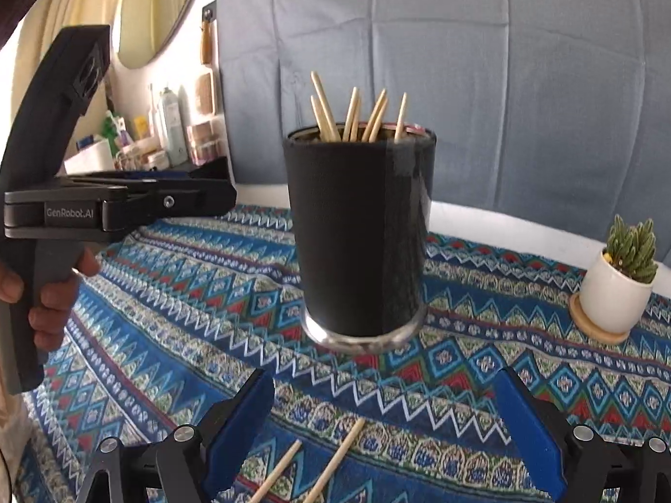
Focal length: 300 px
<question>Compare the depth of the white pot seen at (614, 301) and the dark round metal utensil holder seen at (360, 198). Which is farther?</question>
<answer>The white pot</answer>
<question>Quick check: the dark round metal utensil holder seen at (360, 198) wider than 200 mm?</question>
<answer>No</answer>
<question>Distance from the dark round metal utensil holder seen at (360, 198) to the white pot seen at (614, 301)?</question>
<answer>249 mm</answer>
<question>Give the depth of the thin chopstick seen at (346, 444) relative to the camera.</question>
<answer>177 mm</answer>
